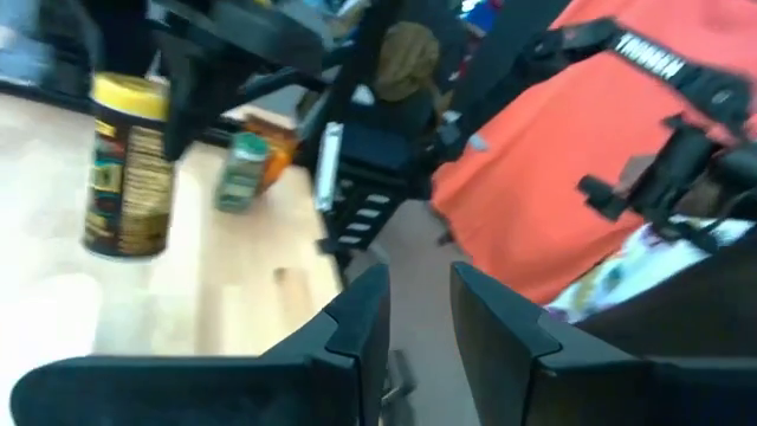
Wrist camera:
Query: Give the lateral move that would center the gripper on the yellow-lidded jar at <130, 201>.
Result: Approximately 16.2 cm to the left.
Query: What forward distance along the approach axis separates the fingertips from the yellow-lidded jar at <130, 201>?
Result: Something like 12.1 cm.
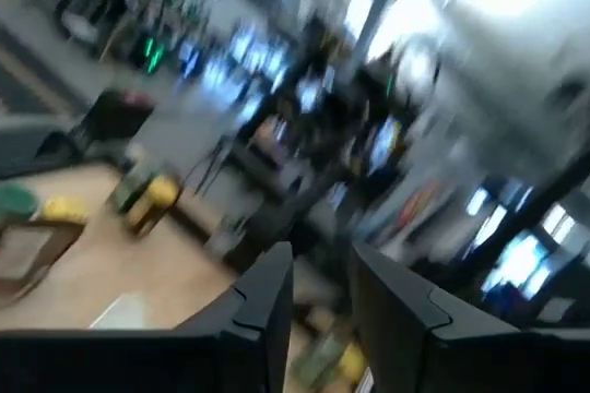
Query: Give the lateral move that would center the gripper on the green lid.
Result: Approximately 29.0 cm to the left.
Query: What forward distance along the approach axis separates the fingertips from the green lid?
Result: Something like 23.9 cm.
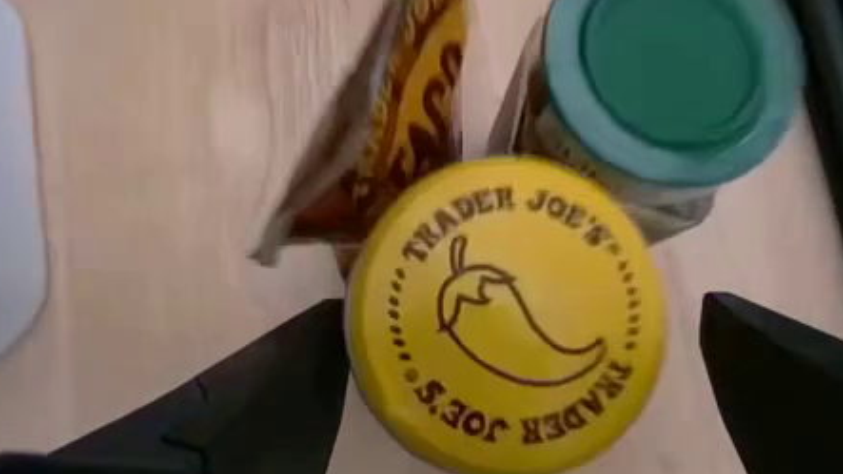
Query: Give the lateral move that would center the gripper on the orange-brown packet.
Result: Approximately 2.1 cm to the left.
